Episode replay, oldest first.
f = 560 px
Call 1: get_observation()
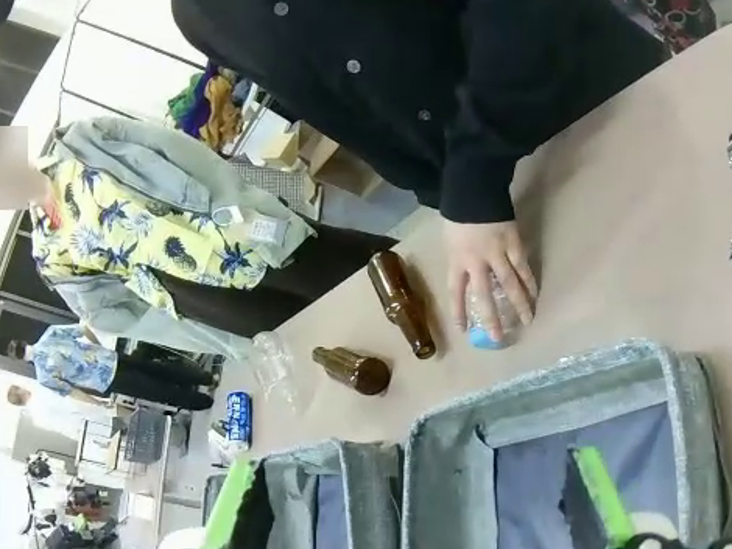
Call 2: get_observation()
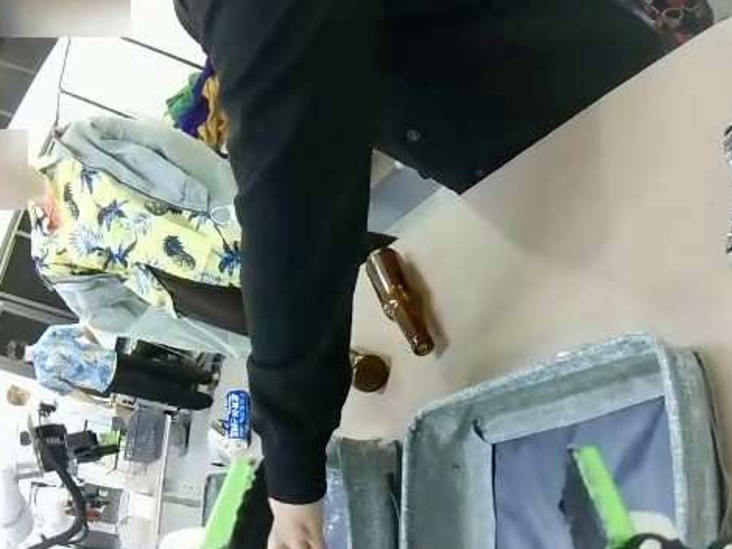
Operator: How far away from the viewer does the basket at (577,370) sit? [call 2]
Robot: 15.7 in
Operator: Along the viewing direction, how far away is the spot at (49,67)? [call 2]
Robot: 200.6 in
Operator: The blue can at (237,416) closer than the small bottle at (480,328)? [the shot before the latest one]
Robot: No
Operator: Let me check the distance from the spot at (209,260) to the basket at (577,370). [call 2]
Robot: 39.8 in
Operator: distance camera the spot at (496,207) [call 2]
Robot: 25.8 in
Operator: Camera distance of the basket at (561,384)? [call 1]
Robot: 16.6 in
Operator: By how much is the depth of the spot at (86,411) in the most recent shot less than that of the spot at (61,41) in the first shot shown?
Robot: 29.9 in
